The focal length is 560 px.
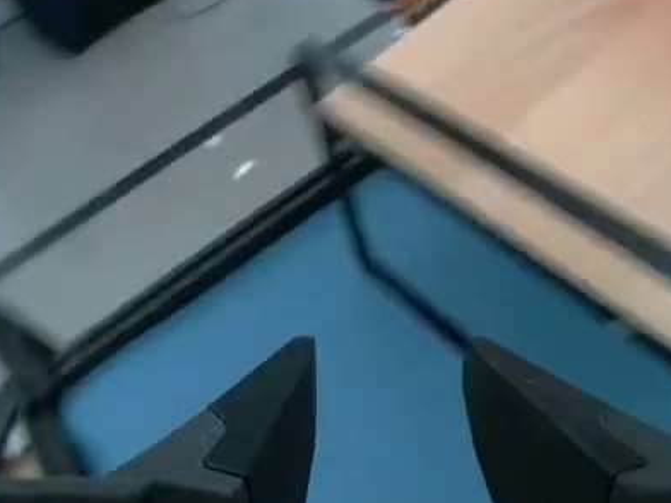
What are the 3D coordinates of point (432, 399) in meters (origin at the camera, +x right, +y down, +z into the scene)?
(0.057, 0.087, 0.324)

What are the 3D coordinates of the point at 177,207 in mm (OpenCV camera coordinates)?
(-478, -131, 1680)

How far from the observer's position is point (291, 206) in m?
0.409

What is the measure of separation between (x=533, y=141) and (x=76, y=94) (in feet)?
7.290

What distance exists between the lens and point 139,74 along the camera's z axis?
2085 millimetres

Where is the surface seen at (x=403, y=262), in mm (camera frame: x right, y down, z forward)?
(46, 8, 379)

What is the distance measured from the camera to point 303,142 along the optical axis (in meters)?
1.718

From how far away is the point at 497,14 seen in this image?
0.900ft

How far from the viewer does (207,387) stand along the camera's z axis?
355 millimetres

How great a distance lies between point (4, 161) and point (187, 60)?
748mm

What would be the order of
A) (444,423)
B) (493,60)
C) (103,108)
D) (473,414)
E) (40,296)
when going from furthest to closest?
(103,108)
(40,296)
(444,423)
(493,60)
(473,414)

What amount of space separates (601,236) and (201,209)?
1.572m

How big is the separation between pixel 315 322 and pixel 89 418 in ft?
0.523

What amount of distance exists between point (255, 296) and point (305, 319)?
0.136 ft

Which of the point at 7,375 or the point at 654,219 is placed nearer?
the point at 654,219

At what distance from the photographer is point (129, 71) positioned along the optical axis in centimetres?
211.1

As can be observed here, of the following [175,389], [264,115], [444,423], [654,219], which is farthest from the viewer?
[264,115]

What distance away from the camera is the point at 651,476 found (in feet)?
0.175

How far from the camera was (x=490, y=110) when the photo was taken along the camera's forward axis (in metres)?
0.241

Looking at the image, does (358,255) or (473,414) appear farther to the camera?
(358,255)

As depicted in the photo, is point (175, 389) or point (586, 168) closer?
point (586, 168)

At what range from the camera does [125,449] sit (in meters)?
0.343

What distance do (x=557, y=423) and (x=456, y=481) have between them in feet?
0.838
